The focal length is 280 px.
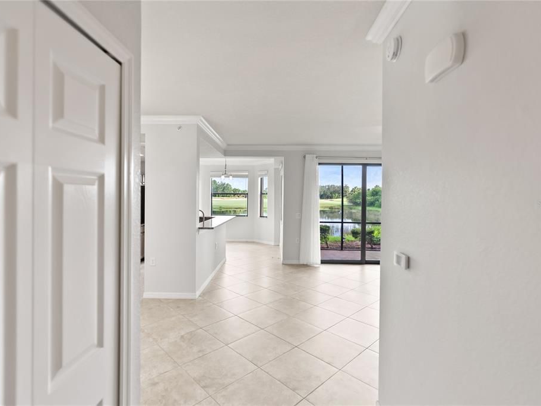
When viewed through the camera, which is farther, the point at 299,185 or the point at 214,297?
the point at 299,185

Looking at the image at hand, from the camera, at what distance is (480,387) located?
3.10ft

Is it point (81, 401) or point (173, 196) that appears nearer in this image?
point (81, 401)

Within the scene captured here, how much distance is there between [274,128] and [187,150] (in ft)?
4.54

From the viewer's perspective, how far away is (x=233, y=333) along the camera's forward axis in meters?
2.98

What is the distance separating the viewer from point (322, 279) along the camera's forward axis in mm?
5031

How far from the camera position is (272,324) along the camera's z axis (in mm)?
3211

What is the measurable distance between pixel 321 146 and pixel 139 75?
5003mm

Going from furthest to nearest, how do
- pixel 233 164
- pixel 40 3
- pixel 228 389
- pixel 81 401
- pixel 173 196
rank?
1. pixel 233 164
2. pixel 173 196
3. pixel 228 389
4. pixel 81 401
5. pixel 40 3

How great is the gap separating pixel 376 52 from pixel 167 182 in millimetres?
2961

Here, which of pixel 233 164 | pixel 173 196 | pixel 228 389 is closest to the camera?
pixel 228 389

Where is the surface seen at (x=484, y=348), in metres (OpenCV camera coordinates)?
(0.70, 0.47, 0.93)

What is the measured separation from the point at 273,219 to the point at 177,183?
197 inches

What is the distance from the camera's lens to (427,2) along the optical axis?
1.29 meters

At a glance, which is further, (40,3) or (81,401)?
(81,401)

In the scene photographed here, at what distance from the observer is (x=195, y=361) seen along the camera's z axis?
96.5 inches

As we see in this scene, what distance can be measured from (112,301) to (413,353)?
1.38 metres

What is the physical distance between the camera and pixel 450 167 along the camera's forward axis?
1.13 m

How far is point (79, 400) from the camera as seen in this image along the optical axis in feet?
2.97

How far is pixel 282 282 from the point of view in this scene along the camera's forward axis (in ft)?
16.0

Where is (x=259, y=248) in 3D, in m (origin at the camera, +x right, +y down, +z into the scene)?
(-0.33, 1.29, 8.09)

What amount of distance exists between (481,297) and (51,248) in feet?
4.41

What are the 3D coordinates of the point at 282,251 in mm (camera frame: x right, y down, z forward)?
(267, 1051, 6097)
